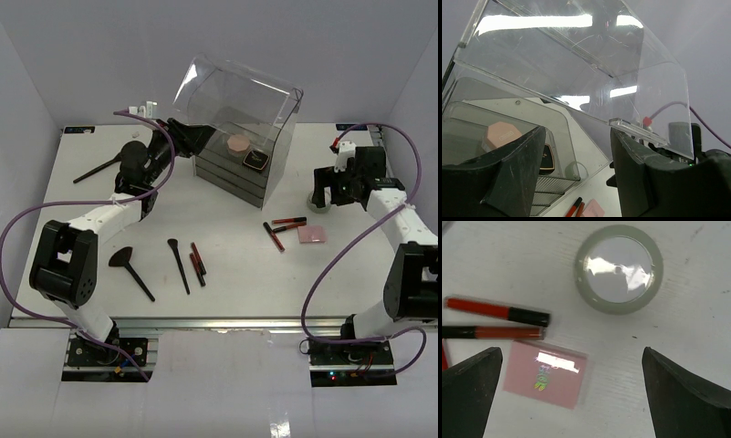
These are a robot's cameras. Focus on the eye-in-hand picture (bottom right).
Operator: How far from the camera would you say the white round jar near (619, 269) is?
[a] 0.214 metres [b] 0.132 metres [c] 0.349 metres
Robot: a
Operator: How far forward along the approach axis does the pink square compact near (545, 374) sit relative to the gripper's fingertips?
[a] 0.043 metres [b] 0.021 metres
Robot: a
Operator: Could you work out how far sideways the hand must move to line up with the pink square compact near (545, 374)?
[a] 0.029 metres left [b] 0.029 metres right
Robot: a
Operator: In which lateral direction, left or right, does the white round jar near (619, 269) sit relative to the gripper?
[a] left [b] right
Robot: b
